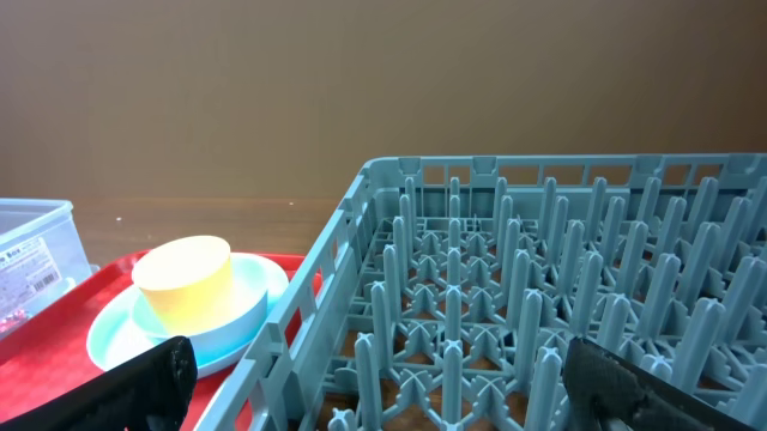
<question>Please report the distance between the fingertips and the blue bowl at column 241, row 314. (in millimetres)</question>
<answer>255 mm</answer>
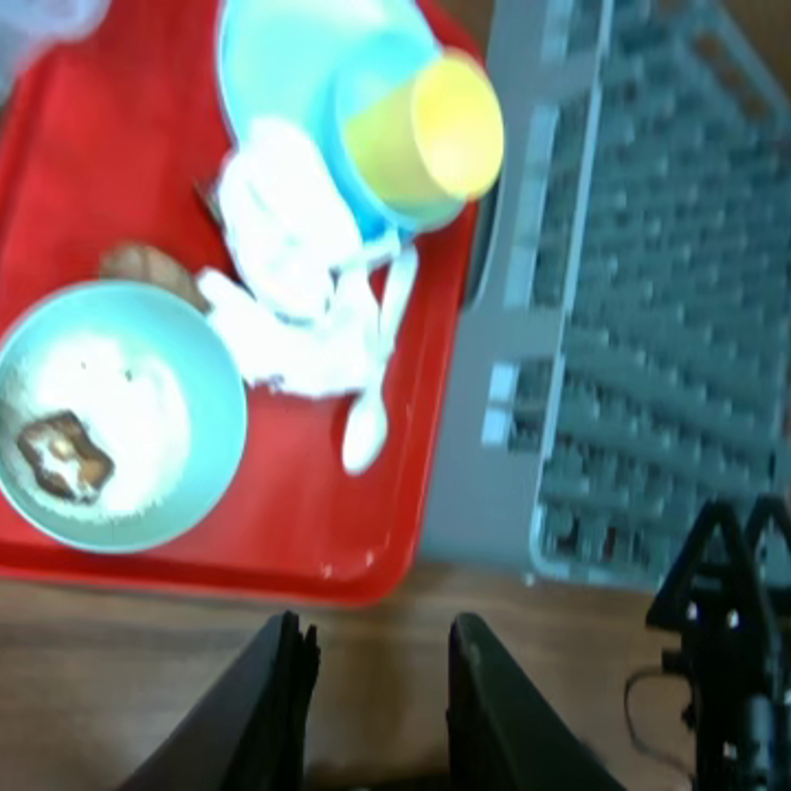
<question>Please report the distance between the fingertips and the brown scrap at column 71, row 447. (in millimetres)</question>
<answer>264 mm</answer>
